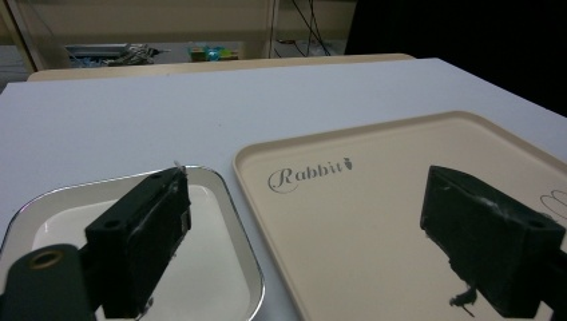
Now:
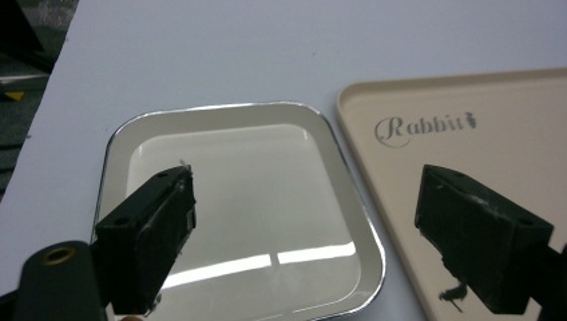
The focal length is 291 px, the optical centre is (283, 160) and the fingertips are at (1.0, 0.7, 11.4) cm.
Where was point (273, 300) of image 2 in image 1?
out of view
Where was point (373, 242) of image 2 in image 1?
[259, 282]
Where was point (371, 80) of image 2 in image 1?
[263, 141]
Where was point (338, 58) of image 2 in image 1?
[238, 126]
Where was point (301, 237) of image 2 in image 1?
[198, 281]
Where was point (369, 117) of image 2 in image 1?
[264, 170]
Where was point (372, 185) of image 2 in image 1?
[261, 227]
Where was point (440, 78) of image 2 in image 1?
[321, 133]
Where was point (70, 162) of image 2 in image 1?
out of view
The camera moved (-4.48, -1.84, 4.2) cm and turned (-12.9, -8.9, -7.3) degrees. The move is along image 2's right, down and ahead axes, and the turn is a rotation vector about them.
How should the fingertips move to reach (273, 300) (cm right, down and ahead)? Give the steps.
Same point in image 1: out of view, so can't triangulate
Depth by eye ≈ 15.8 cm
Right of the camera = (x − centre x) × depth ÷ focal length = (273 − 283) × 15.8 ÷ 291 = -0.5 cm
Down from the camera = (y − centre y) × depth ÷ focal length = (300 − 160) × 15.8 ÷ 291 = 7.6 cm
From the fingertips = (right, down, depth) − fingertips = (-0.5, 7.6, 15.8) − (1.0, 0.7, 11.4) = (-1.5, 6.9, 4.4) cm
If I closed now, would that point be between the fingertips? no
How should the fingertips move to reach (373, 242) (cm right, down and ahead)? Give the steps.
Same point in image 1: (259, 282)
Lens distortion: small
With the camera's turn undone = (259, 282) rotated by (12.9, 8.9, 7.3) degrees = (294, 209)
Parallax in x = 294 − 373 = -79 px
Pixels from centre = 294 − 283 = 11 px
Depth = (focal length × move right − pixels from centre × move ahead) ÷ parallax = (291 × (-4.48) − 11 × 4.2) ÷ (-79) = (-1303.68 − 46.2) ÷ (-79) = -1349.88 ÷ (-79) = 17.1 cm
Right of the camera = (x − centre x) × depth ÷ focal length = (373 − 283) × 17.1 ÷ 291 = 5.3 cm
Down from the camera = (y − centre y) × depth ÷ focal length = (242 − 160) × 17.1 ÷ 291 = 4.8 cm
From the fingertips = (right, down, depth) − fingertips = (5.3, 4.8, 17.1) − (1.0, 0.7, 11.4) = (4.3, 4.1, 5.7) cm
If I closed now, would that point be between the fingertips? no
